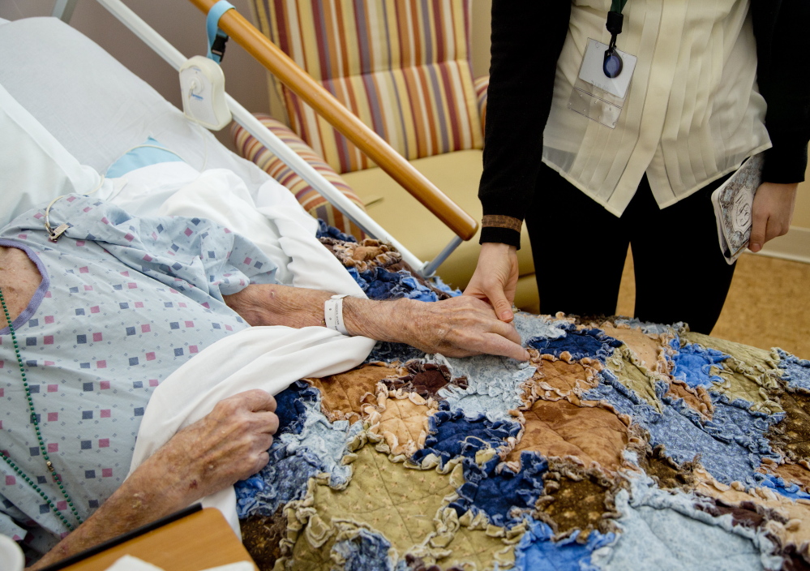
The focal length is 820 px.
camera-nearest of the black pants and pixel (207,384):
pixel (207,384)
lens-to-pixel (125,298) distance:
115.1 centimetres
depth reading for the white paper booklet:
117.1 centimetres
closest between pixel (715,482) and pixel (518,190):
pixel (715,482)
the clear badge holder camera range:
116.6 centimetres
